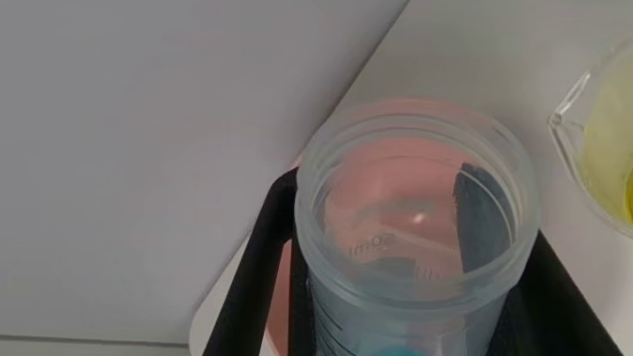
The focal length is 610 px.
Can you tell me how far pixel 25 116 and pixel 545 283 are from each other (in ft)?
0.894

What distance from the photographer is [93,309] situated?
39.1 cm

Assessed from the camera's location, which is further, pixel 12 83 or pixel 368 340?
pixel 12 83

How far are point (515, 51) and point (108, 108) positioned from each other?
0.233 m

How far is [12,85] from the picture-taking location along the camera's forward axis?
285mm

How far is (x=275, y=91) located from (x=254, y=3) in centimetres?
6.3

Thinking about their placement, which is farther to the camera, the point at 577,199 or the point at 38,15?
the point at 577,199

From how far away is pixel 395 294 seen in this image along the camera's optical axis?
0.279ft

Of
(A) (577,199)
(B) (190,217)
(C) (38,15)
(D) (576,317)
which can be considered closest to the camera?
(D) (576,317)

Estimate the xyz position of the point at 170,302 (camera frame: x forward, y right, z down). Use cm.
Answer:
(43.5, -10.4, 9.0)

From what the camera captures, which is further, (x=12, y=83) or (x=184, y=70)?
(x=184, y=70)

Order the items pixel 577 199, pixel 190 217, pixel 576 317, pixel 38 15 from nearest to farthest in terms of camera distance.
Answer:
pixel 576 317, pixel 38 15, pixel 577 199, pixel 190 217

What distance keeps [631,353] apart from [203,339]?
0.959ft

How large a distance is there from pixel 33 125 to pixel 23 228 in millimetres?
62

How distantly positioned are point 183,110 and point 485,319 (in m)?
0.285

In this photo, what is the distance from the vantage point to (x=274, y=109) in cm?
39.4

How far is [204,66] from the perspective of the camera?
1.123ft

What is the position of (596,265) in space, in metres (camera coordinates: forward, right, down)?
(0.306, 0.145, 0.045)

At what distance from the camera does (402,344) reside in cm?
9.0

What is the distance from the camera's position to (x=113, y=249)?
37.4 centimetres

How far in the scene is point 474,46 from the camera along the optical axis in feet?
1.236

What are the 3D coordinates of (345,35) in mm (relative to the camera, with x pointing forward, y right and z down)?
(395, 19, -91)

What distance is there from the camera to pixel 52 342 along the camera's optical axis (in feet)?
1.263
